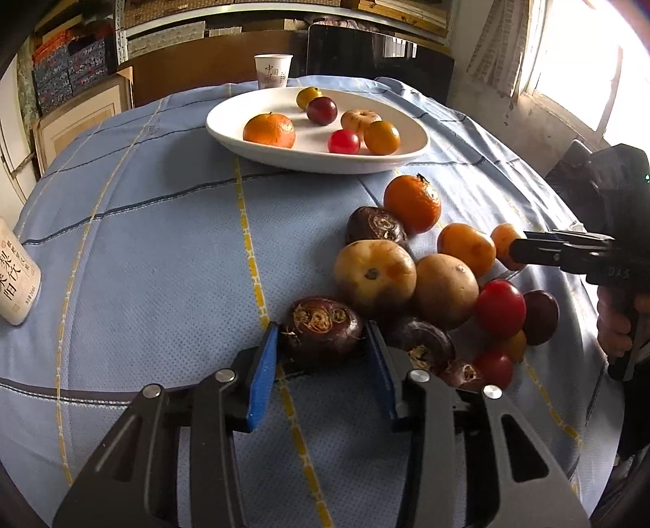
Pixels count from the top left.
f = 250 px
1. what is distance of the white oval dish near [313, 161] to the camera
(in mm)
around 175 millimetres
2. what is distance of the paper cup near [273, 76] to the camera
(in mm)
around 353 millimetres
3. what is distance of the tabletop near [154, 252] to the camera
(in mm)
around 149 millimetres
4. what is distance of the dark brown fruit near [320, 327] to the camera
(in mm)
around 111 millimetres
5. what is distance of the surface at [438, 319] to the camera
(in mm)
around 120 millimetres
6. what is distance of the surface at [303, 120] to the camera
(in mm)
around 291 millimetres
